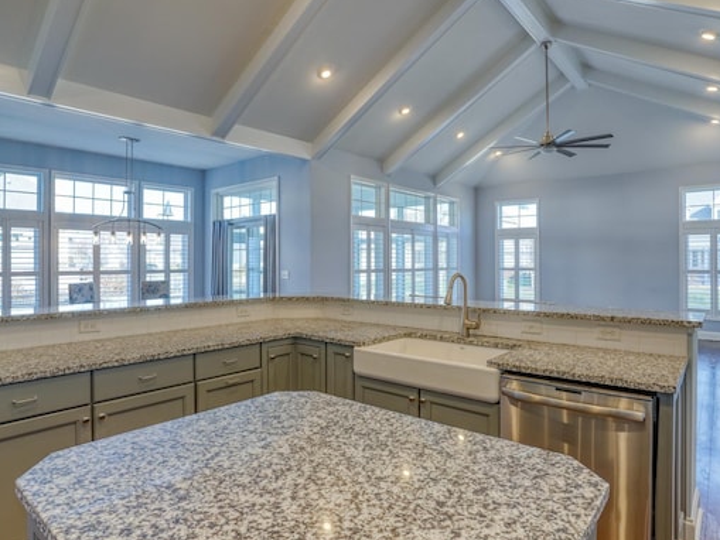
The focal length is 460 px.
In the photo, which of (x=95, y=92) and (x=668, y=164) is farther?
(x=668, y=164)

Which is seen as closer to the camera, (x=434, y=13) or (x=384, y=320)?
(x=384, y=320)

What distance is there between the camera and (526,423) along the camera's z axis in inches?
79.1

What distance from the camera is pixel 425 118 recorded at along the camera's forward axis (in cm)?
657

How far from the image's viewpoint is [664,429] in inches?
69.8

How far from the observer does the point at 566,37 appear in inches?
210

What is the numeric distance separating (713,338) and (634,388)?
7.58 m

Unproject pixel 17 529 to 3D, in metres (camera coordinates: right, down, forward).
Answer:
(-1.47, 1.11, 1.93)

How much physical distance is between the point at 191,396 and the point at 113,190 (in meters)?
5.67

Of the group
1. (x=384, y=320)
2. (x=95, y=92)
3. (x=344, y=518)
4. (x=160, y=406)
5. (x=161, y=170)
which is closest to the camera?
(x=344, y=518)

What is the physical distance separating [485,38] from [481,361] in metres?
4.21

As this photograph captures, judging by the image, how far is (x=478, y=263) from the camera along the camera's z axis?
396 inches

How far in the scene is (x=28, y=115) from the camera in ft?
16.3

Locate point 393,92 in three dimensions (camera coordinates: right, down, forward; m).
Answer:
(0.41, -2.19, 5.68)

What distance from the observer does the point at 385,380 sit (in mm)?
2504

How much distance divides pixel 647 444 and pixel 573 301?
7.83 meters

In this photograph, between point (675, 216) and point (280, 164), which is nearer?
point (280, 164)

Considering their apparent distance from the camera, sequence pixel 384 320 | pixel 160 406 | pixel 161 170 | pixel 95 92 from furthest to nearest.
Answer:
pixel 161 170 → pixel 95 92 → pixel 384 320 → pixel 160 406

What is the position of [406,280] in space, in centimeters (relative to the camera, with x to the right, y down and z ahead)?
(80, 18, 797)

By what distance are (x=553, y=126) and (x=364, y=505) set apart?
8676 millimetres

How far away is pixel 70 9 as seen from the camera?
305cm

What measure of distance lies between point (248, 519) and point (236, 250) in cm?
678

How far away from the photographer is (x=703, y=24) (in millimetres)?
4061
